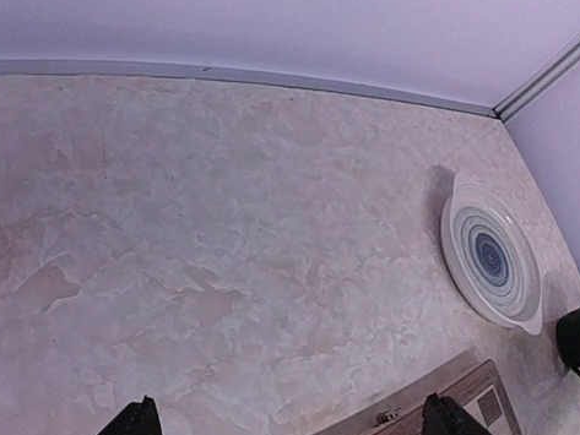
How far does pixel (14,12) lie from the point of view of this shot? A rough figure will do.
Pixel (14,12) sits about 29cm away.
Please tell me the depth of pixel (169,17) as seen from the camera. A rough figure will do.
Maybe 37cm.
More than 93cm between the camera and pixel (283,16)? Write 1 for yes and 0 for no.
0
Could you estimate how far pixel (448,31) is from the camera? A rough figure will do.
That's 53cm.
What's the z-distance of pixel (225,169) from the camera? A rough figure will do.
Around 37cm.
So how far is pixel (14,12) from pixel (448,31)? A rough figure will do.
About 52cm apart.
